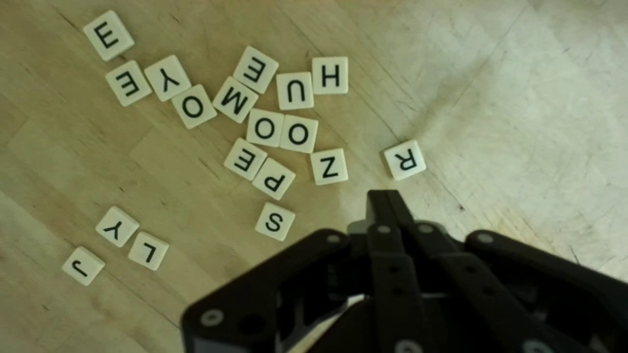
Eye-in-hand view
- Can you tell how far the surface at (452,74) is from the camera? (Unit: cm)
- The surface at (452,74) sits about 19.3 cm away.
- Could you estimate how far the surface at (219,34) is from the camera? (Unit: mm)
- Estimated at 189 mm.
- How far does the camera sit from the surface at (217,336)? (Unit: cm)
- Around 8.0 cm.
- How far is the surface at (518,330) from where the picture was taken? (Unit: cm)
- The depth is 7.3 cm.
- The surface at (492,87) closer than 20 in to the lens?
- Yes
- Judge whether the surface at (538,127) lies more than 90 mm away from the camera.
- Yes
